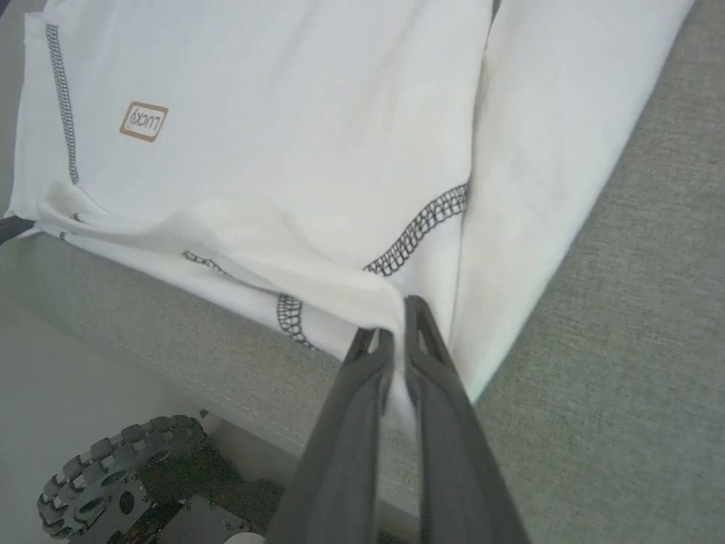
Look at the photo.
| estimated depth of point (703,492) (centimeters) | 9.9 |
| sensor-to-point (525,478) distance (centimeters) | 11.8 |
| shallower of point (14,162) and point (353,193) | point (353,193) |
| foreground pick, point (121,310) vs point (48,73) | point (121,310) |
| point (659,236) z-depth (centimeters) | 10.8 |
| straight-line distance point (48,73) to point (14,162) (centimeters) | 6.4 |
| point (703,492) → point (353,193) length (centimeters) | 14.9 |
